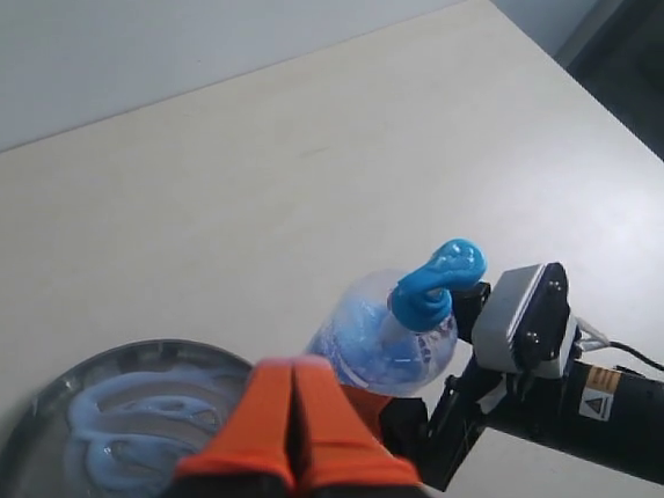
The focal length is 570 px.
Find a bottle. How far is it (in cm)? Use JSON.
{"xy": [387, 338], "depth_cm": 37.8}
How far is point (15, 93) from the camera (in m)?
0.520
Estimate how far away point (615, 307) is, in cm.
65.7
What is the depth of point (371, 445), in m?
0.086
